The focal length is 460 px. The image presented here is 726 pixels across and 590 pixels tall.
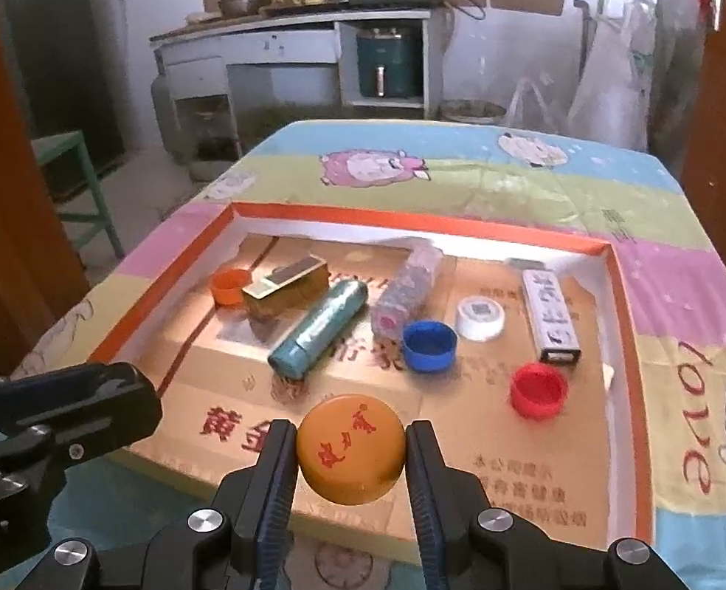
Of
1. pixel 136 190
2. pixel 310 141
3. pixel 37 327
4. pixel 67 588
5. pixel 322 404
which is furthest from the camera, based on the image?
pixel 136 190

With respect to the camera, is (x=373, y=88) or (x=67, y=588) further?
(x=373, y=88)

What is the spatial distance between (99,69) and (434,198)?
2.76m

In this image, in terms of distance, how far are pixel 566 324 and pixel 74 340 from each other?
33.5cm

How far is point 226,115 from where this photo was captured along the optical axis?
1.89 meters

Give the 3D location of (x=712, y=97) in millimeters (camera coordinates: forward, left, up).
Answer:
(671, -723, 418)

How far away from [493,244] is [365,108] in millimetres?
1561

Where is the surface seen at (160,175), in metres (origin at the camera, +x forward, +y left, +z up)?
(2.234, 1.088, 0.655)

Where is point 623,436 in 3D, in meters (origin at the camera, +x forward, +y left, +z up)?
(0.195, -0.132, -0.070)

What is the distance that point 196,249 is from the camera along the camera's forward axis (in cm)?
32.7

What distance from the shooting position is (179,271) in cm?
30.9

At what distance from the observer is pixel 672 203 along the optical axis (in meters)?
0.41

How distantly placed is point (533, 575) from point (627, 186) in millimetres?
490

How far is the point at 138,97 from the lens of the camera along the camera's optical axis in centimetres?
239.7

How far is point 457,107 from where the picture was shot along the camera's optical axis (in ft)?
5.94

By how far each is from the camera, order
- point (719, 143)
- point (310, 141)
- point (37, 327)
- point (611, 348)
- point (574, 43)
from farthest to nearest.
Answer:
point (574, 43) → point (719, 143) → point (310, 141) → point (37, 327) → point (611, 348)

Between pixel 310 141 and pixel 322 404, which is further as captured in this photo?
pixel 310 141

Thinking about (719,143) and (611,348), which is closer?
(611,348)

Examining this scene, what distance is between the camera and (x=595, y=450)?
20.1 cm

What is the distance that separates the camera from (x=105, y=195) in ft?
6.98

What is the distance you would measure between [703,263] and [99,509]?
0.48 metres

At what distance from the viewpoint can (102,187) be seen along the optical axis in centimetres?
221.7

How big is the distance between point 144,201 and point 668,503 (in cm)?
227.4
